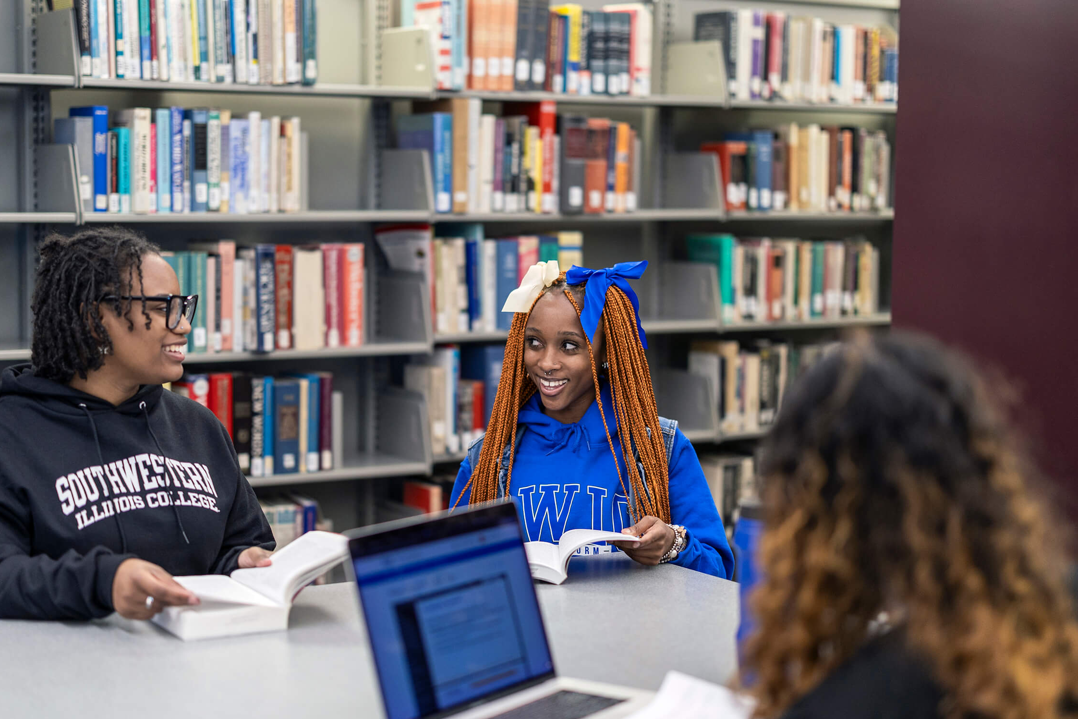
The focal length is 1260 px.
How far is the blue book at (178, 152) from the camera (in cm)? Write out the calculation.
Edges: (178, 106), (180, 212)
True size ≈ 28.9 cm
Size in the image = √((180 − 178)² + (212 − 106)²) = 106 px
Distance = focal length × true size ÷ size in the image = 1260 × 28.9 ÷ 106 = 343.5 cm
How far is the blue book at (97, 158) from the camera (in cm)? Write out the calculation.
Edges: (89, 106), (94, 210)
True size ≈ 27.6 cm
Size in the image = √((94 − 89)² + (210 − 106)²) = 104 px
Distance = focal length × true size ÷ size in the image = 1260 × 27.6 ÷ 104 = 334.4 cm
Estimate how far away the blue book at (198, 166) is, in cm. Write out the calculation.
Edges: (199, 108), (199, 211)
True size ≈ 28.4 cm
Size in the image = 211 − 108 = 103 px
Distance = focal length × true size ÷ size in the image = 1260 × 28.4 ÷ 103 = 347.4 cm
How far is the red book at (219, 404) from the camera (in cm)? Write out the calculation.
Edges: (229, 372), (230, 436)
True size ≈ 18.1 cm
Size in the image = √((230 − 229)² + (436 − 372)²) = 64 px
Distance = focal length × true size ÷ size in the image = 1260 × 18.1 ÷ 64 = 356.3 cm
